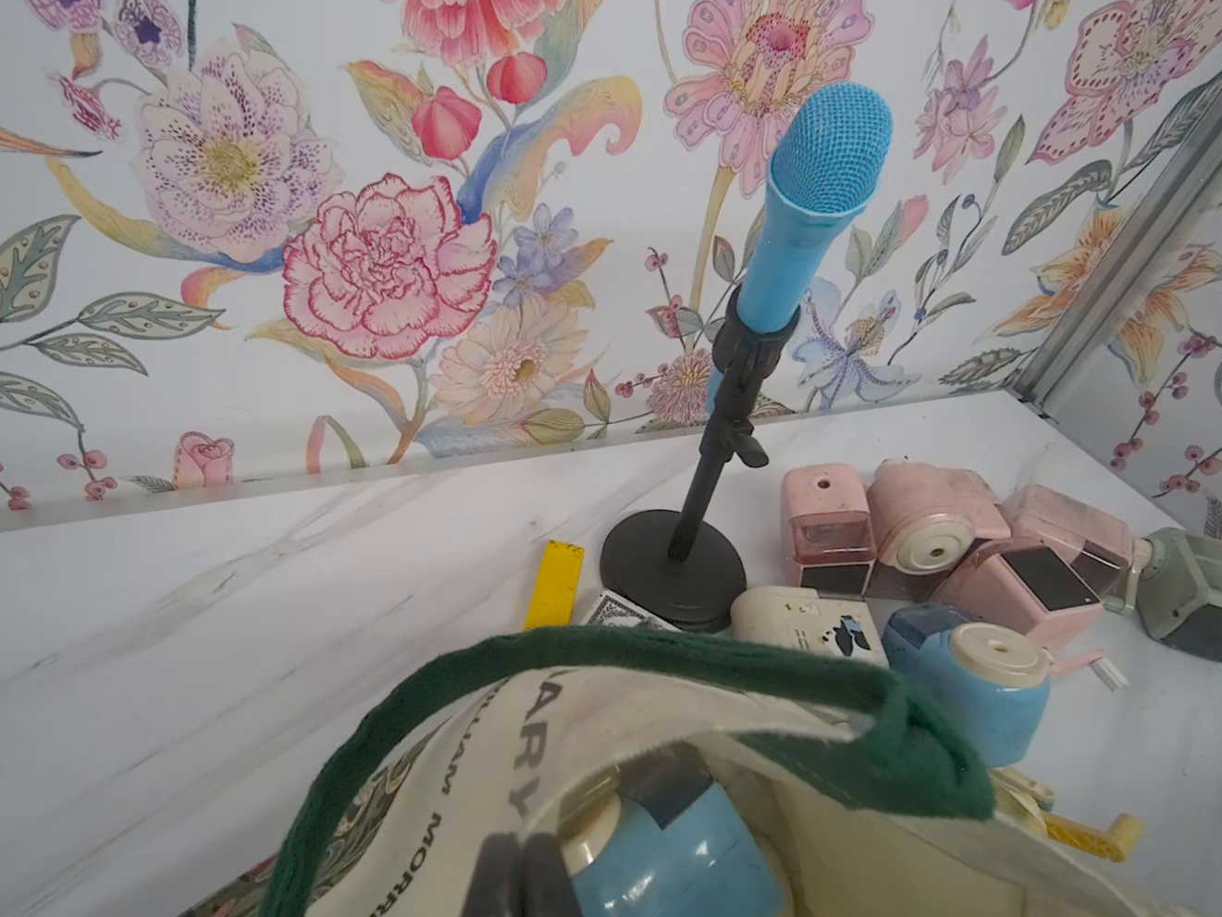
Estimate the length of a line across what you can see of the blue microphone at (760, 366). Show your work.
Actual span ≈ 30.0 cm
Edge pixels: (654, 613), (878, 96)
Apparent span = √((878 - 654)² + (613 - 96)²) = 563 px
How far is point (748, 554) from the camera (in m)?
0.503
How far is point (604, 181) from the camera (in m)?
0.454
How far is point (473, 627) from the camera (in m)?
0.436
